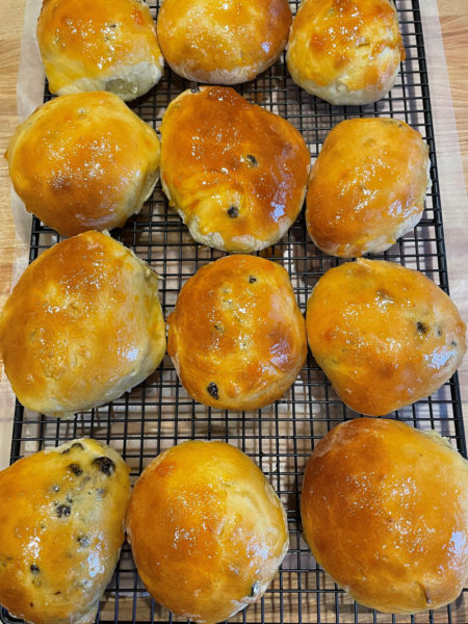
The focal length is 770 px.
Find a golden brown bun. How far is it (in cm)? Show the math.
Location: (232, 170)
Edge pixels: (184, 93), (276, 240)
Span in pixels = sqrt((276 - 184)^2 + (240 - 93)^2) = 173 px
Physical span ≈ 9.8 cm
Depth = focal length * physical span / span in pixels = 770 * 9.8 / 173 = 43.6 cm
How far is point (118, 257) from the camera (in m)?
0.42
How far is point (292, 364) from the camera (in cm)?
41.5
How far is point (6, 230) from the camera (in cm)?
48.6
